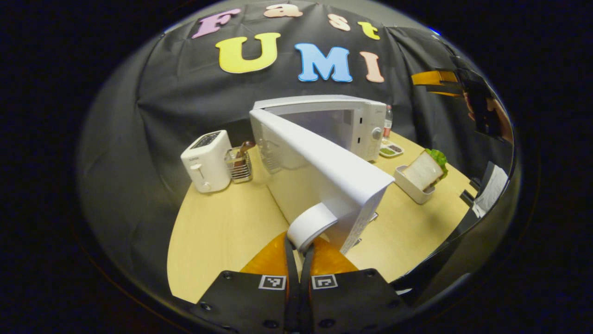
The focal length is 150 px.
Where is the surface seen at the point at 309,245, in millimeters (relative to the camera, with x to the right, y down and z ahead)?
(11, 70, 107)

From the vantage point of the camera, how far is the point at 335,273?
6.6 cm

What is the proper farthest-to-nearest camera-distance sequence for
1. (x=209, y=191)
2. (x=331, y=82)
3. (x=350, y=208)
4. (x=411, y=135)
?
(x=411, y=135) > (x=331, y=82) > (x=209, y=191) > (x=350, y=208)

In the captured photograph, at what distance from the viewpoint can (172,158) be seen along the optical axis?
61.8 centimetres

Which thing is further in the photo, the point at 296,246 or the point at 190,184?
the point at 190,184

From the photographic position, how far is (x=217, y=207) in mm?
400

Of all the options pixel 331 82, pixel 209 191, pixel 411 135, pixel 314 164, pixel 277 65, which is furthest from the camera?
pixel 411 135

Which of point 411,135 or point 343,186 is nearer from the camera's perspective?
point 343,186

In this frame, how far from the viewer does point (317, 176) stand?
121 mm

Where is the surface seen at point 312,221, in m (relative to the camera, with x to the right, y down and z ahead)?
(0.012, 0.046, 0.111)

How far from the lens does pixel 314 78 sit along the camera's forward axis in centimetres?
66.3

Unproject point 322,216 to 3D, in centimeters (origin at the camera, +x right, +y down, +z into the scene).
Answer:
(2.1, 4.3, 11.4)

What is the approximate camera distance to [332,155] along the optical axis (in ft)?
0.398

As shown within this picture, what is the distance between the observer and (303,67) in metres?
0.613

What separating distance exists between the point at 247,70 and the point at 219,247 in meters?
0.808

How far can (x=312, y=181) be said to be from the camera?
0.441 feet

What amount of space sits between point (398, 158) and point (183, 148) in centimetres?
108.8

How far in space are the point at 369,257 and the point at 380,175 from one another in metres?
0.272

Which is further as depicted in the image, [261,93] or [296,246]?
[261,93]

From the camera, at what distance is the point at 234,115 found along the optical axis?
0.648 metres

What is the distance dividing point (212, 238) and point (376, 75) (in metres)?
1.282

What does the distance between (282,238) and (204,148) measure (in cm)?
41.6

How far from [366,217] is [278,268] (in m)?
0.079
